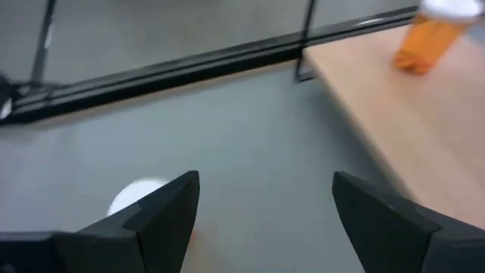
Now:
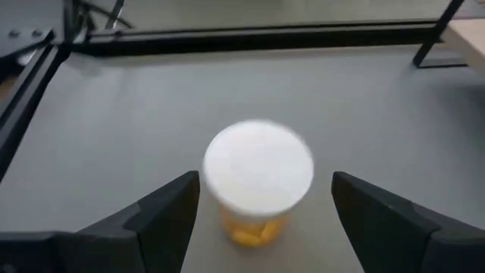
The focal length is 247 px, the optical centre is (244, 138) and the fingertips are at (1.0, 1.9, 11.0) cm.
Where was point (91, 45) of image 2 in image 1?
[19, 114]
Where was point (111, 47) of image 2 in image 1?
[41, 112]
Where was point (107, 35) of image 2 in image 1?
[36, 101]
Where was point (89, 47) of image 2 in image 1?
[17, 116]
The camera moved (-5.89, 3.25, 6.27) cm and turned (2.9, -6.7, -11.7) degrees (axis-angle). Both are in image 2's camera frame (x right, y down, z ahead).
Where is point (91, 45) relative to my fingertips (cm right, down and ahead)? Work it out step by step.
In image 1: (19, 114)
Lens distortion: small
With the camera's turn undone = (19, 114) rotated by (-2.9, 6.7, 11.7) degrees = (75, 90)
Parallax in y = 90 - 45 = 45 px
Pixels from centre = 90 - 138 = -48 px
Depth = (focal length * move down - pixels from centre * move ahead) / parallax = (247 * 3.25 - (-48) * 6.27) / 45 = (802.75 - (-300.96)) / 45 = 1103.71 / 45 = 24.5 cm
Right of the camera: about -15.5 cm
Down from the camera: about -9.4 cm
Offset = (right, down, depth) - fingertips = (-15.5, -9.4, 24.5) - (1.0, 1.9, 11.0) = (-16.5, -11.3, 13.5) cm
Would the fingertips close on that exact spot? no
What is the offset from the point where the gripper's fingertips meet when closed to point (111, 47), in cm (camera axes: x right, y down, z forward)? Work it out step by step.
In image 1: (41, 112)
Lens distortion: small
With the camera's turn undone = (41, 112) rotated by (-2.9, 6.7, 11.7) degrees = (94, 92)
Parallax in y = 92 - 47 = 45 px
Pixels from centre = 92 - 138 = -46 px
Depth = (focal length * move down - pixels from centre * move ahead) / parallax = (247 * 3.25 - (-46) * 6.27) / 45 = (802.75 - (-288.42)) / 45 = 1091.17 / 45 = 24.2 cm
Right of the camera: about -13.2 cm
Down from the camera: about -9.1 cm
Offset = (right, down, depth) - fingertips = (-13.2, -9.1, 24.2) - (1.0, 1.9, 11.0) = (-14.2, -11.0, 13.2) cm
Would the fingertips close on that exact spot? no
